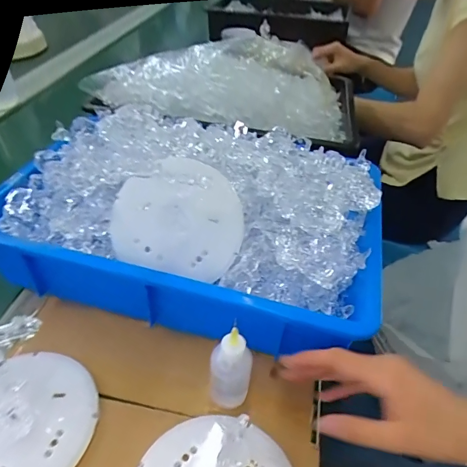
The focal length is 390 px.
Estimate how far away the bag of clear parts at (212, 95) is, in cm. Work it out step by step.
Opposite edges: (80, 80), (341, 120)
Physical size ≈ 41.4 cm
Apparent size = √((341 − 80)² + (120 − 80)²) = 264 px
Depth = focal length × physical size / apparent size = 390 × 41.4 / 264 = 61.2 cm
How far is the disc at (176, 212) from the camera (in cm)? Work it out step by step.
Opposite edges: (109, 224), (244, 225)
Physical size ≈ 13.2 cm
Apparent size = √((244 − 109)² + (225 − 224)²) = 135 px
Depth = focal length × physical size / apparent size = 390 × 13.2 / 135 = 38.1 cm
